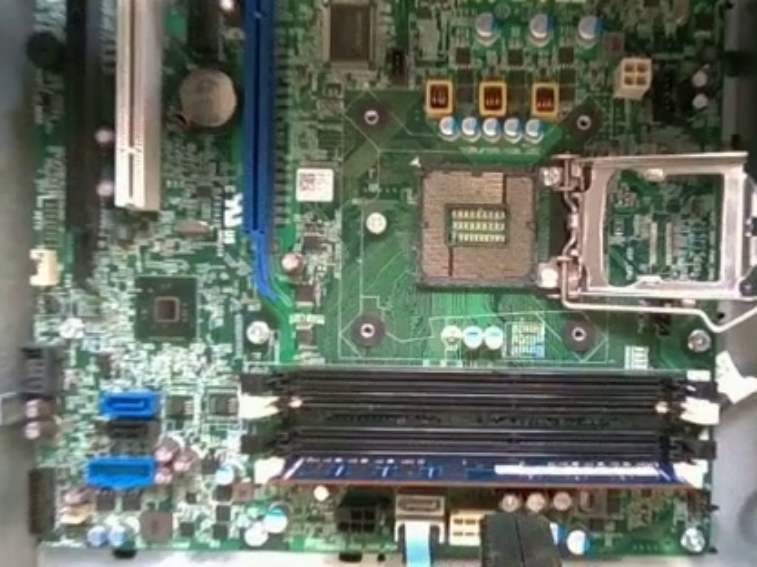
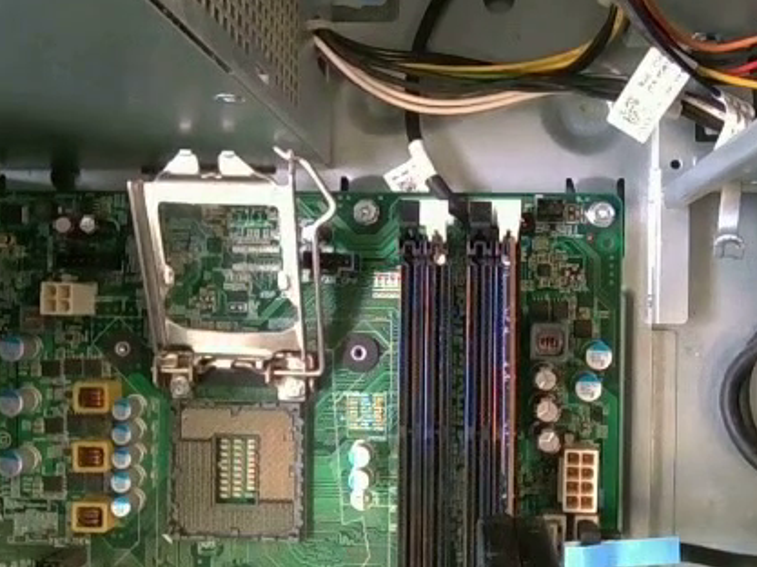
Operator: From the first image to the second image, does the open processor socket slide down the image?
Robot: Yes
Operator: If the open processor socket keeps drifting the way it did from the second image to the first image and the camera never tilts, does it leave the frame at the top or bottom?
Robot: Top
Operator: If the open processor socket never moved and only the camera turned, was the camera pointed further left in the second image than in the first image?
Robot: No
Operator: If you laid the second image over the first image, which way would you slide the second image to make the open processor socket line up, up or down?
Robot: Up
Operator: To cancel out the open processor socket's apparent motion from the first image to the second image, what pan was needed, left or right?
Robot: Left
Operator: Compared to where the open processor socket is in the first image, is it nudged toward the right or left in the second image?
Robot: Left
